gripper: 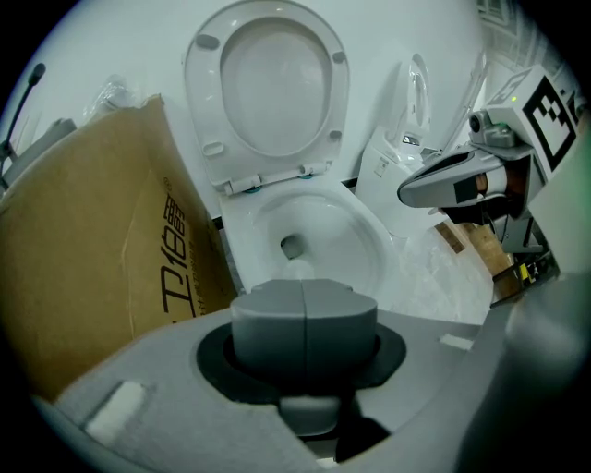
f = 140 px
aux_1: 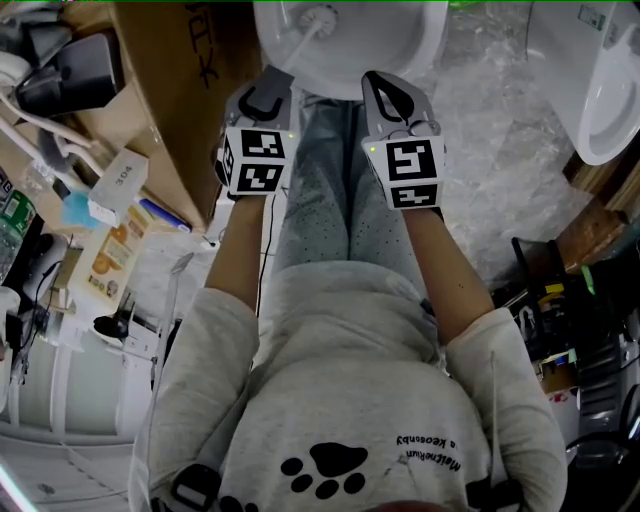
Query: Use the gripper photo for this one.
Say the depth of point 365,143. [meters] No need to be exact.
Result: about 0.73 m
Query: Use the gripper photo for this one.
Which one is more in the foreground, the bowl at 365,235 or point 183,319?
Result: point 183,319
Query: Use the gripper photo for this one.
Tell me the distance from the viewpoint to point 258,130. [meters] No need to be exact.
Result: about 0.25 m
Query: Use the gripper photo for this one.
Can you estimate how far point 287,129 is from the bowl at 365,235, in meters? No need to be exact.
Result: about 0.32 m
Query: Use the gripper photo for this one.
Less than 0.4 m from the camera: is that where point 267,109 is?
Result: yes
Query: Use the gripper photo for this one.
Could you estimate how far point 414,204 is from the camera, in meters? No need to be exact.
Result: about 0.11 m
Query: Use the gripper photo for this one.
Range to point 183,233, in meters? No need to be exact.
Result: about 0.26 m
